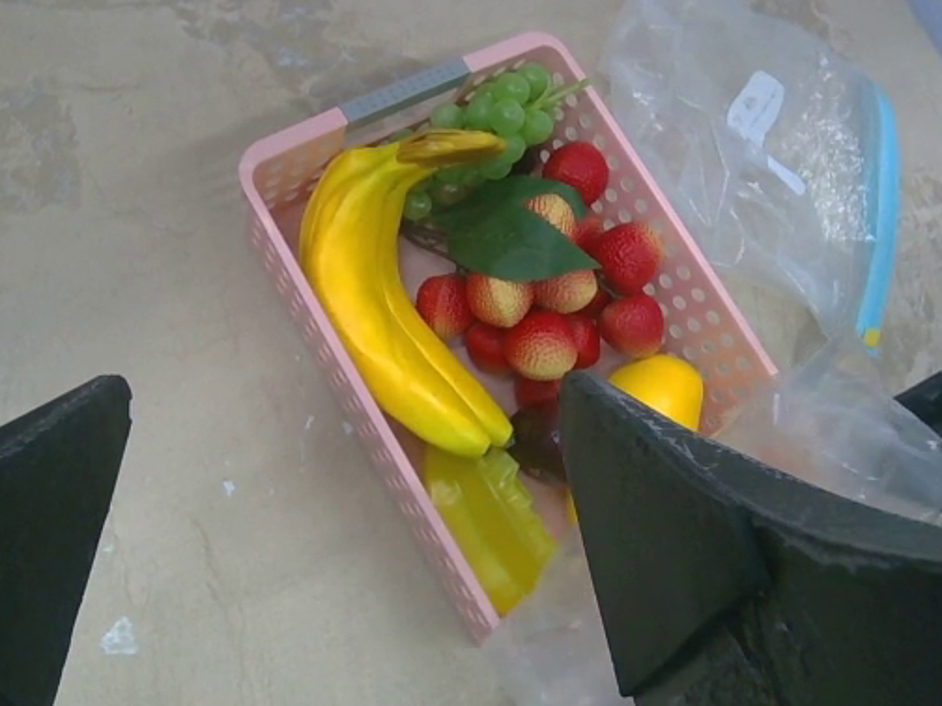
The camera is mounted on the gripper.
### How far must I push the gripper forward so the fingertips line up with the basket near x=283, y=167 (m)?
0.207

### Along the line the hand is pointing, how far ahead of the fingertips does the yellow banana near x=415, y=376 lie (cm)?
11.8

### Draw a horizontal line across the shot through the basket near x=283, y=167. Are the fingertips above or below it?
below

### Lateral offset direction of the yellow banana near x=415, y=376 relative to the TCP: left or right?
right

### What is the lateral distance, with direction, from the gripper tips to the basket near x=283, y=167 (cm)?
4.1 left

